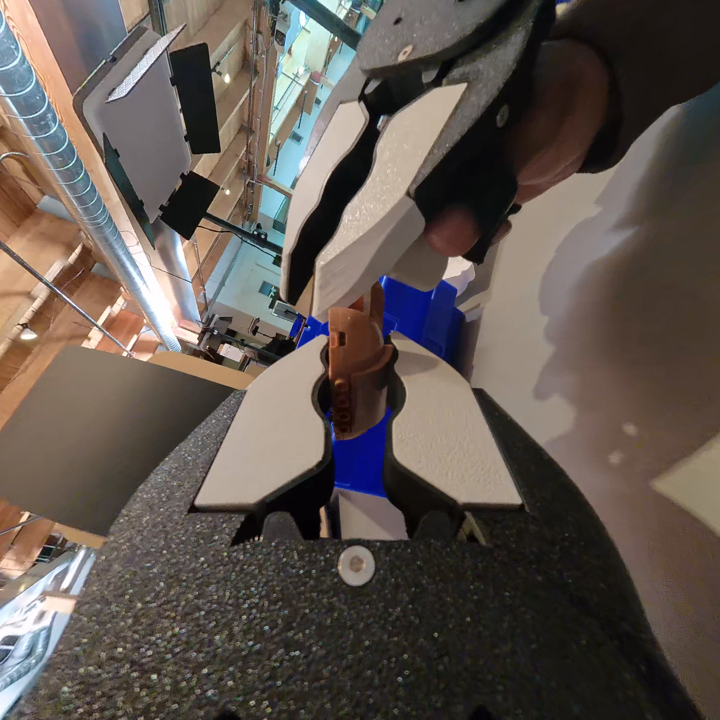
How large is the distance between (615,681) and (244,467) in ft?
0.228

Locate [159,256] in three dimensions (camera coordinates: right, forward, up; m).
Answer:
(-2.715, 4.100, 1.402)

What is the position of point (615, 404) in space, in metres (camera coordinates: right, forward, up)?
(0.132, 0.156, -0.023)

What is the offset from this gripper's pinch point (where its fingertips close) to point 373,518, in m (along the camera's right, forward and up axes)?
(0.015, 0.181, -0.180)

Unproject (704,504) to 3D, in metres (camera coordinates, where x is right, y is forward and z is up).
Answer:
(0.131, 0.115, -0.055)

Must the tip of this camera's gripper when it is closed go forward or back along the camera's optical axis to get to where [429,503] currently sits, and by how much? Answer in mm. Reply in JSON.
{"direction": "back", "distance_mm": 77}

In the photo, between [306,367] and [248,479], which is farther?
[306,367]

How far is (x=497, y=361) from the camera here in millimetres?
246

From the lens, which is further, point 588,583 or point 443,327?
point 443,327

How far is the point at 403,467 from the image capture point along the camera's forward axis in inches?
2.76

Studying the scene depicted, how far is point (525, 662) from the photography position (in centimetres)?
4.0

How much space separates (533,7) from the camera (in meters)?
0.091

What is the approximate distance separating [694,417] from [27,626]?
770.3 cm

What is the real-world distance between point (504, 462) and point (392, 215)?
0.082m

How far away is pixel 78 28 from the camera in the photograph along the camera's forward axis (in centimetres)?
173.9

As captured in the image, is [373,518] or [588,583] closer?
[588,583]

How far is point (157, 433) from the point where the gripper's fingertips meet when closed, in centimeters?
56.9

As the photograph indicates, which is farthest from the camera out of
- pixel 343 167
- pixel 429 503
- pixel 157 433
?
pixel 157 433

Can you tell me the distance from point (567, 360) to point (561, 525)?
16.3 centimetres

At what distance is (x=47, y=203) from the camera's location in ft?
9.460

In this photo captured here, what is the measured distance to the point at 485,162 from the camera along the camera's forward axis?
0.366ft

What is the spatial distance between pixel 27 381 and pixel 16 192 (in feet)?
6.798

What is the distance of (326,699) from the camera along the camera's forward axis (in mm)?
37

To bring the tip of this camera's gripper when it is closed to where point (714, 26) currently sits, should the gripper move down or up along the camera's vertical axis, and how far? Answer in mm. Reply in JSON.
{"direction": "up", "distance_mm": 127}

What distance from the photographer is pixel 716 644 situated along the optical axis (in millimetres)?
100

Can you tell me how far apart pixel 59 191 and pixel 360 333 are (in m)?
3.257

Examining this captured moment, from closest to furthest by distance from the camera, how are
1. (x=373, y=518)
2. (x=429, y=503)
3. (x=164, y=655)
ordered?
1. (x=164, y=655)
2. (x=429, y=503)
3. (x=373, y=518)
